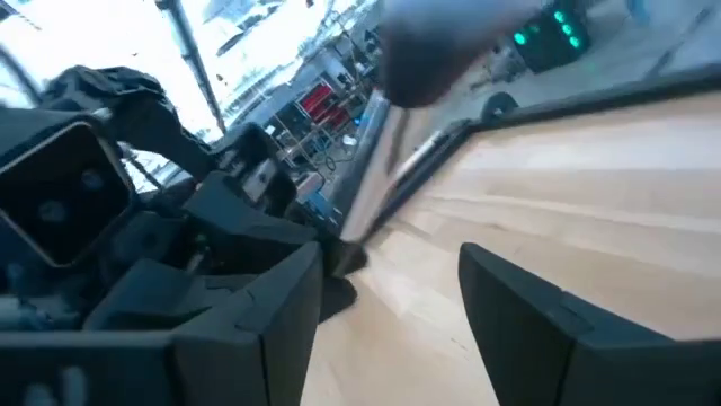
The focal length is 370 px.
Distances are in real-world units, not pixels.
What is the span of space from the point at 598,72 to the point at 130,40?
13.091 feet

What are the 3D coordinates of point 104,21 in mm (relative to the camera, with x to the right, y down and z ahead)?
(-2393, -1684, 3366)

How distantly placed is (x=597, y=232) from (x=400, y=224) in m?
0.341

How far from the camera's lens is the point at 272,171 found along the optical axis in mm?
219

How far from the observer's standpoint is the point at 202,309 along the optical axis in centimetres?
13.5

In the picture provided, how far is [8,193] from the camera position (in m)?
0.128

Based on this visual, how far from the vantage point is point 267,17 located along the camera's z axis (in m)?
3.890

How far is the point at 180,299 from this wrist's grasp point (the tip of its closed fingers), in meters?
0.085

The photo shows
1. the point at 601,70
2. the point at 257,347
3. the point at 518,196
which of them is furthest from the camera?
the point at 601,70

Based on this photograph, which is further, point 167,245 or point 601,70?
point 601,70

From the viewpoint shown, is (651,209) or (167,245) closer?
(167,245)

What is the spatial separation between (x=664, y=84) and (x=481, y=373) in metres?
0.330

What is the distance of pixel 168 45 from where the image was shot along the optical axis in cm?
362.3

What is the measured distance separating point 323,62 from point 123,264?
164.61 inches

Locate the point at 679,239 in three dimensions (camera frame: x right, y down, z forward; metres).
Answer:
(0.213, 0.024, 0.242)

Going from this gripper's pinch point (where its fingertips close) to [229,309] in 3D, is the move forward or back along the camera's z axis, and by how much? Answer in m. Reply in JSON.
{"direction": "back", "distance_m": 0.044}

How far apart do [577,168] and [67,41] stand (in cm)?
434.8

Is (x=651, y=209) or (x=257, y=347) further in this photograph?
(x=651, y=209)

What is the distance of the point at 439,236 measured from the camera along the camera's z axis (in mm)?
484

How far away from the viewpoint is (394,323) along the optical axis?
411 mm

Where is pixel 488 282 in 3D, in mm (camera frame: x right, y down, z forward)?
(30, 19, 86)

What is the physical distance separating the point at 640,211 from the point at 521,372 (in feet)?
0.918

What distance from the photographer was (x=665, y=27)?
6.800ft

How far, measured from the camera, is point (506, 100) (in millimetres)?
632

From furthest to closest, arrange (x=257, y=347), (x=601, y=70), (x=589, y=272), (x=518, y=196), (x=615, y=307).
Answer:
(x=601, y=70) → (x=518, y=196) → (x=589, y=272) → (x=615, y=307) → (x=257, y=347)

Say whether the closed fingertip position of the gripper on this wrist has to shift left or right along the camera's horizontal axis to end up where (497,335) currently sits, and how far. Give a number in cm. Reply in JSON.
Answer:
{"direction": "right", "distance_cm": 2.0}

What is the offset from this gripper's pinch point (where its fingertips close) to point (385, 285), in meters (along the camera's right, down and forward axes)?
(0.023, 0.093, 0.383)
